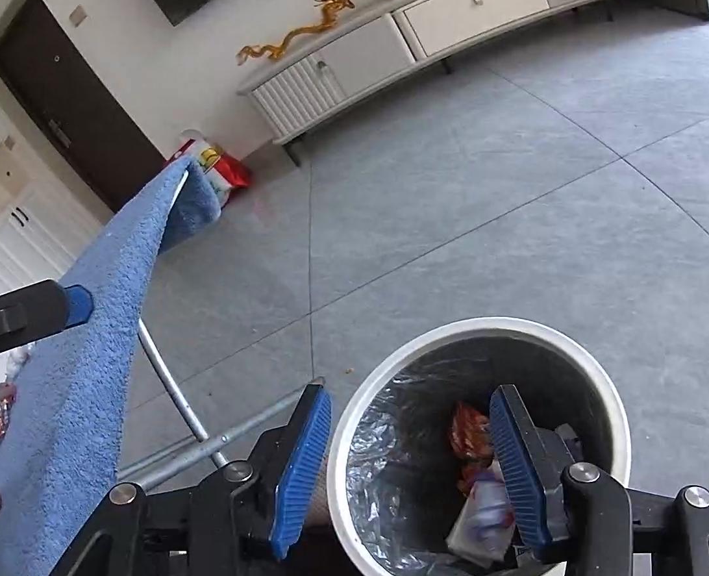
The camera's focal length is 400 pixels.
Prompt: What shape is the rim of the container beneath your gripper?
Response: Round

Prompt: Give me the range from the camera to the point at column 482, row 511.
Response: ~295 mm

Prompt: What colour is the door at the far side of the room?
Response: The door is dark brown.

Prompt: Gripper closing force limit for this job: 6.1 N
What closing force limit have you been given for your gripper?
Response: My gripper's closing force limit is 6.1 N.

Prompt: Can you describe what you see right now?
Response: My gripper is over a lined bin holding some rubbish, with a blue cloth draped over a metal frame on the left and a long low cabinet across a grey tiled floor.

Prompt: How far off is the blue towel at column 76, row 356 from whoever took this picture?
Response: ~262 mm

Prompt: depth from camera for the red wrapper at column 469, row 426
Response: ~374 mm

